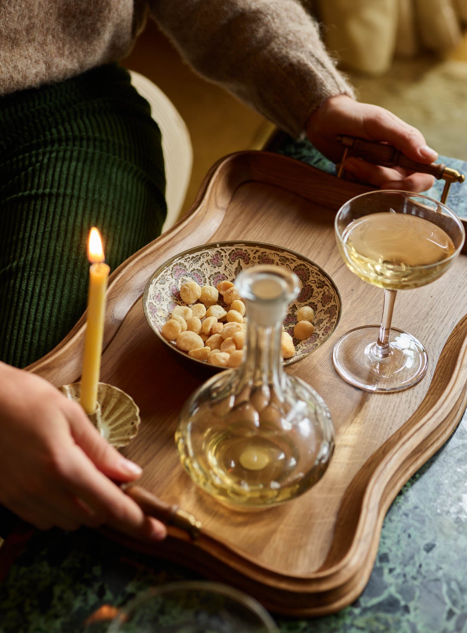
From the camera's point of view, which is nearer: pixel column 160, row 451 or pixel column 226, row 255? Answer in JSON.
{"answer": "pixel column 160, row 451"}
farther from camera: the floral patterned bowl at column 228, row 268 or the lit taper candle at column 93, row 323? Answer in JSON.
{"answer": "floral patterned bowl"}
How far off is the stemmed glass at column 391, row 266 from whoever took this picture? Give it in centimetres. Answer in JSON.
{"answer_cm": 73.8}
